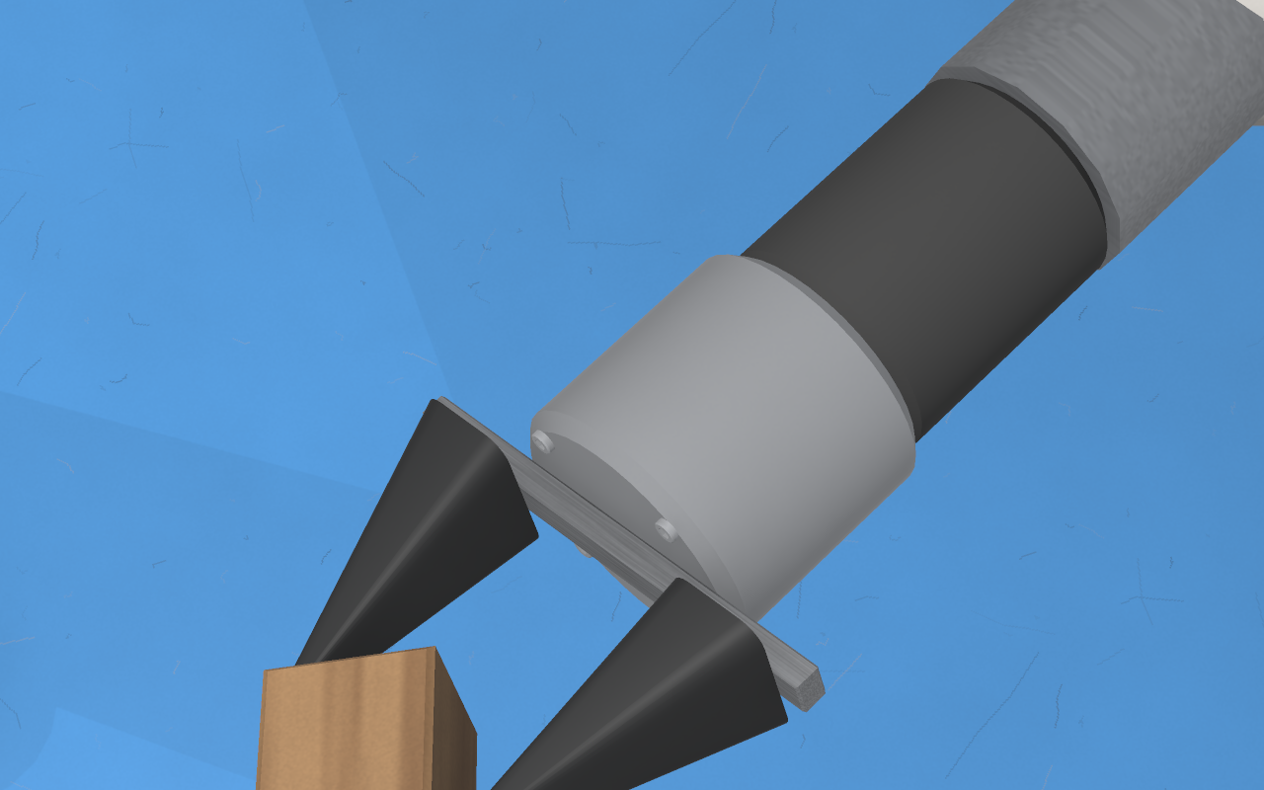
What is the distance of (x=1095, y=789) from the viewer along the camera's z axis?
713 millimetres

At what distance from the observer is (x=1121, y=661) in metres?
0.72

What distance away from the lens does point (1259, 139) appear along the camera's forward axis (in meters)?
0.78

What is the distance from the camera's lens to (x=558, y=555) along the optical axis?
0.73 meters

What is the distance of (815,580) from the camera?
732 millimetres

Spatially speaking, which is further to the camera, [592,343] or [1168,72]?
[592,343]

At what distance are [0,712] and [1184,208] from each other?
302mm

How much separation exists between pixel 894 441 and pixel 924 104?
7.1 centimetres

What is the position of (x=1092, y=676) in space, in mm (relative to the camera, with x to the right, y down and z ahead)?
(104, 64, 723)

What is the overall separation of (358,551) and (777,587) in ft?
0.26

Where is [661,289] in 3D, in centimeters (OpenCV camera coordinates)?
(0.7, -2.5, 76.0)

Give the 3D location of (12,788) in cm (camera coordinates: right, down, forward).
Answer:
(-13.8, 8.8, 71.4)

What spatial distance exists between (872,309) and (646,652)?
0.08 metres

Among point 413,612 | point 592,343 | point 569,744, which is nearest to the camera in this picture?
point 569,744

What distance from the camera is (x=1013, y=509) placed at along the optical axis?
739mm

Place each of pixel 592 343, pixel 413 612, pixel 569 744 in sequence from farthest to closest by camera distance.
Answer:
pixel 592 343 → pixel 413 612 → pixel 569 744

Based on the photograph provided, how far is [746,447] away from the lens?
23.00 inches

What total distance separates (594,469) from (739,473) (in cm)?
2.8

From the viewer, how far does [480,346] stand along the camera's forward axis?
75.4 centimetres

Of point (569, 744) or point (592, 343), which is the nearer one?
point (569, 744)

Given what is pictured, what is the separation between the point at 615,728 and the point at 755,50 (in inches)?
10.33

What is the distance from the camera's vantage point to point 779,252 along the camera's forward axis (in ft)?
2.00
